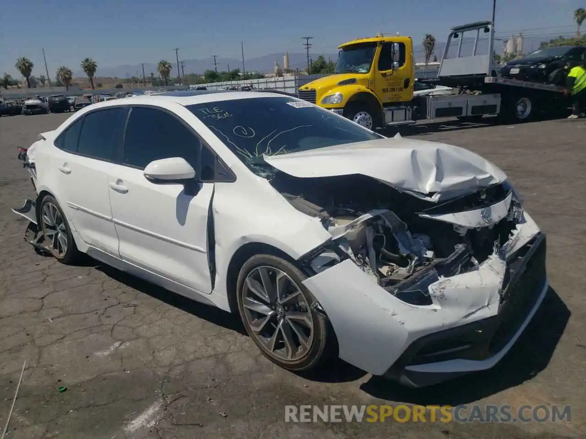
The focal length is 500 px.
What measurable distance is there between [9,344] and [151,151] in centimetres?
171

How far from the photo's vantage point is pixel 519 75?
16.1 meters

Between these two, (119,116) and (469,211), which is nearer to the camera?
(469,211)

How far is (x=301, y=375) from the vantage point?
3.00m

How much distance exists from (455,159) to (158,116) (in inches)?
86.0

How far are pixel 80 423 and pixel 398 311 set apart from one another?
1800 mm

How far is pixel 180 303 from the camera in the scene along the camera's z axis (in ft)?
13.4

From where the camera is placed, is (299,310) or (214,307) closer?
(299,310)

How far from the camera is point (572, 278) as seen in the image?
408 cm

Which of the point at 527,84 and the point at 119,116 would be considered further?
the point at 527,84

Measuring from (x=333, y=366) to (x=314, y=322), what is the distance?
48cm

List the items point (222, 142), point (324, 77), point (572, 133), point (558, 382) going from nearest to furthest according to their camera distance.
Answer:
1. point (558, 382)
2. point (222, 142)
3. point (572, 133)
4. point (324, 77)

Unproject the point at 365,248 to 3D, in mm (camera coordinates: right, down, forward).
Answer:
(414, 166, 2865)

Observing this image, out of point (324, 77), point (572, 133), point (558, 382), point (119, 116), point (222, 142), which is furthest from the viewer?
point (324, 77)

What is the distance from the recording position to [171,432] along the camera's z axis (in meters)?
2.59

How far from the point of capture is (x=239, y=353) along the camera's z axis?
3.28 metres

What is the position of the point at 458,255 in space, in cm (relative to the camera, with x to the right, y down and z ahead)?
(95, 21, 288)

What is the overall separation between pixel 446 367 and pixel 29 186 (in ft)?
28.6

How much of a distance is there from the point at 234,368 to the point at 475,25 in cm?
1471

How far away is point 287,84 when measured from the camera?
35062mm

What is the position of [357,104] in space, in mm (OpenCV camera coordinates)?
(1734, -3095, 13438)

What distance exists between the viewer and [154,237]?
3611 millimetres

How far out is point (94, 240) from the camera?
4328 mm
